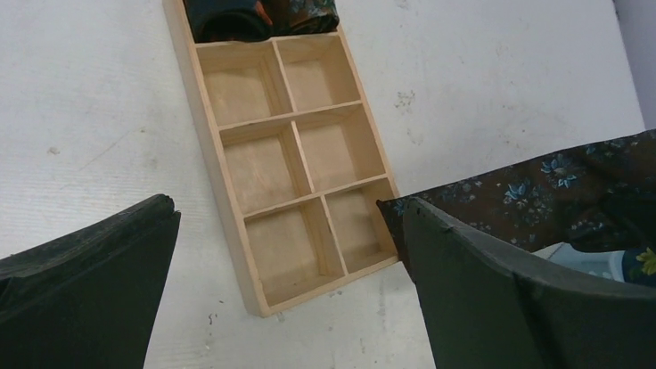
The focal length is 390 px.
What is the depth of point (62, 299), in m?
0.08
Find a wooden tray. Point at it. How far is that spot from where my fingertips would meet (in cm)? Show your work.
Where the fingertips would meet: at (287, 203), depth ≈ 14.9 cm
Wooden tray: at (291, 145), depth ≈ 37.3 cm
Forward = object depth - fingertip depth = 37.3 - 14.9 = 22.4 cm
Right of the fingertips ≈ -0.4 cm
Down from the fingertips ≈ -3.1 cm
Total distance = √(forward² + right² + down²) = √(22.4² + (-0.4)² + (-3.1)²) = 22.6 cm
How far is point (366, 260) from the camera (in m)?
0.37
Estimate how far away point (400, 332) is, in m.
0.39
